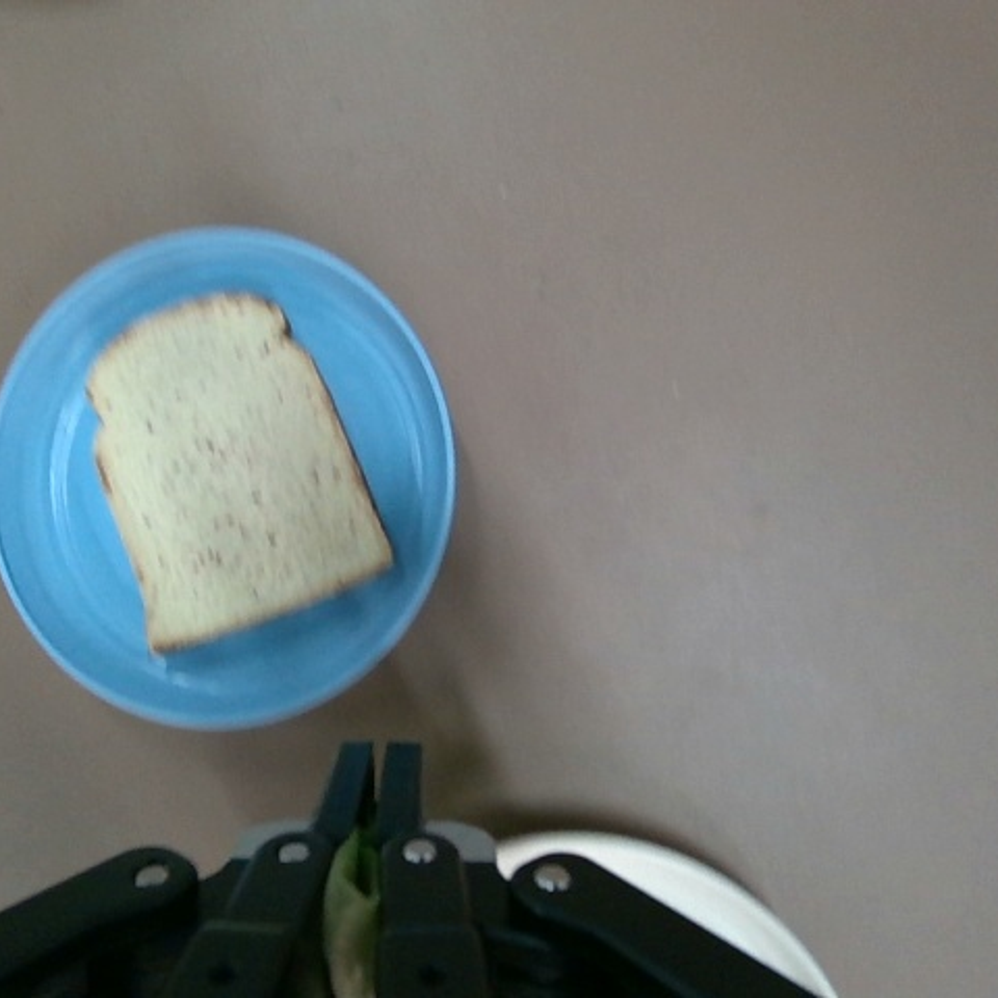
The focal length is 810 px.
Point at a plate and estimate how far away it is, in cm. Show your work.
Pixel: (63, 562)
Edge pixels: (219, 229), (219, 726)
Size in the image = 726 - 229 = 497 px
True size ~ 19.9 cm
Distance from the camera = focal length * true size / size in the image = 810 * 19.9 / 497 = 32.4 cm
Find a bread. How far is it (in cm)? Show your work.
Pixel: (233, 483)
Edge pixels: (167, 311), (276, 614)
Size in the image = sqrt((276 - 167)**2 + (614 - 311)**2) = 322 px
True size ~ 13.3 cm
Distance from the camera = focal length * true size / size in the image = 810 * 13.3 / 322 = 33.5 cm
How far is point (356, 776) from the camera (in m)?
0.146
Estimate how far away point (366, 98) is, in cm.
34.1
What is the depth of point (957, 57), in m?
0.310
